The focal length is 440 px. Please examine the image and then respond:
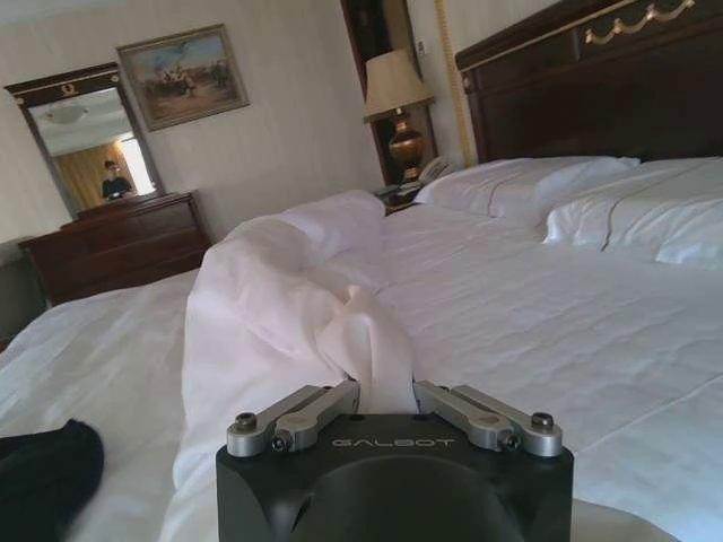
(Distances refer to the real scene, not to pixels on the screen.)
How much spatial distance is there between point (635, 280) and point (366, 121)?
205.4cm

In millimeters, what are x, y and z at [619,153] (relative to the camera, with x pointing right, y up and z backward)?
(868, 401, -1449)

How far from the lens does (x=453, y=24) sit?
84.98 inches

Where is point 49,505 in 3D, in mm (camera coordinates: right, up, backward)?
(-377, -283, -538)

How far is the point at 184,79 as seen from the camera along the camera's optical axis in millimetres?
3346

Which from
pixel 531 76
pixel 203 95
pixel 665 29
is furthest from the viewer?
pixel 203 95

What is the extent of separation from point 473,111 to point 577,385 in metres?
1.81

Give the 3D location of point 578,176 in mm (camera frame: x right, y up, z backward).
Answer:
(701, 309, -1388)

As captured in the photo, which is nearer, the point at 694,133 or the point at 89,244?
the point at 694,133

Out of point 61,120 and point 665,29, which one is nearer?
point 665,29

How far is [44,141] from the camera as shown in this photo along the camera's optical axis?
3.16m

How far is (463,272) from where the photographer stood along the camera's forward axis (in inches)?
44.07

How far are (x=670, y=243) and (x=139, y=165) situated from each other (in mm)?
3486

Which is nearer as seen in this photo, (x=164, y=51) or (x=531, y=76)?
(x=531, y=76)

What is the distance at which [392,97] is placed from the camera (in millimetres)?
2426

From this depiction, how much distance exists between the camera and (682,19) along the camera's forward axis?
112.8 cm

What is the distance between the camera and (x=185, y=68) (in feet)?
10.93

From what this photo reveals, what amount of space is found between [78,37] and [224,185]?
1.40 m

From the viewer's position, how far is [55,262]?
2.97 metres

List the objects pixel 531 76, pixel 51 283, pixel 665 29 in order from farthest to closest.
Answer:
1. pixel 51 283
2. pixel 531 76
3. pixel 665 29

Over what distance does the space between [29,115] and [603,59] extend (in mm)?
3558

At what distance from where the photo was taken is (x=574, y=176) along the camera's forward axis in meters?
1.39

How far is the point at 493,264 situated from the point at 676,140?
0.69 m
